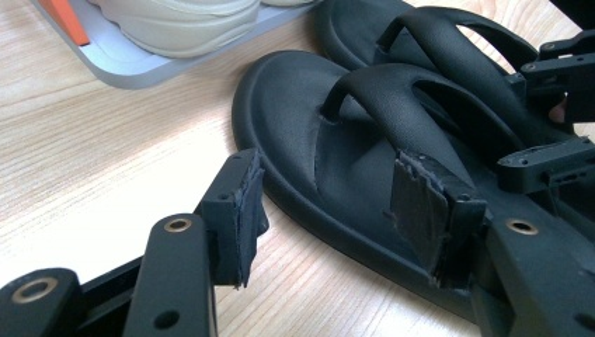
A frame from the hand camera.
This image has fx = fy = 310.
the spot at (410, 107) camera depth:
15.2 cm
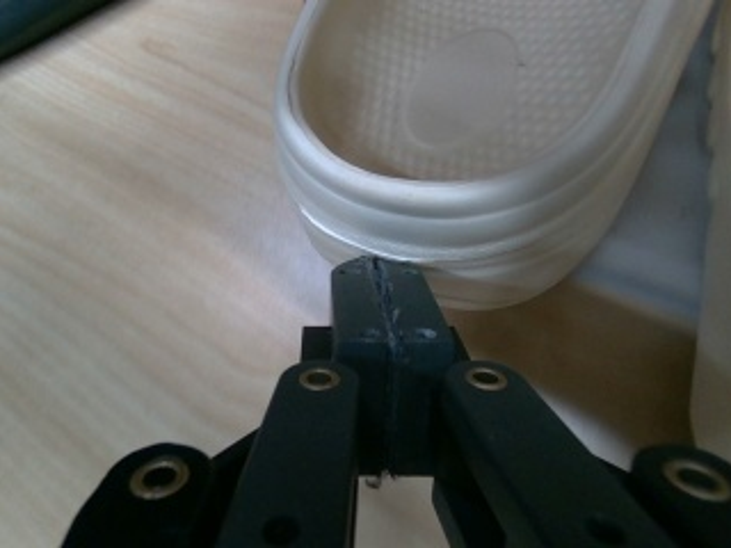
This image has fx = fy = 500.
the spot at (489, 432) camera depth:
6.3 cm
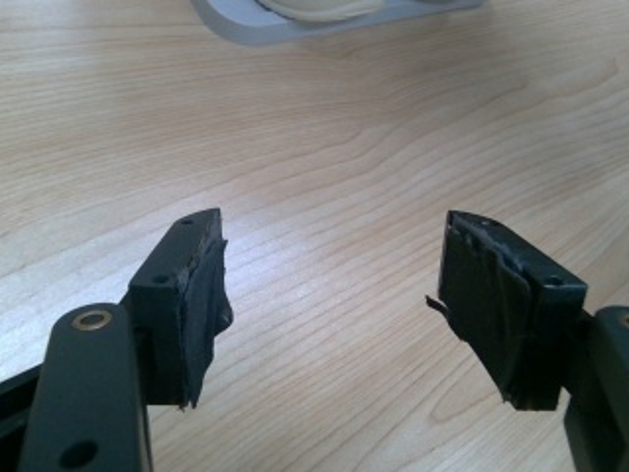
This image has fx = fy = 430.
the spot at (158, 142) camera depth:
17.5 cm
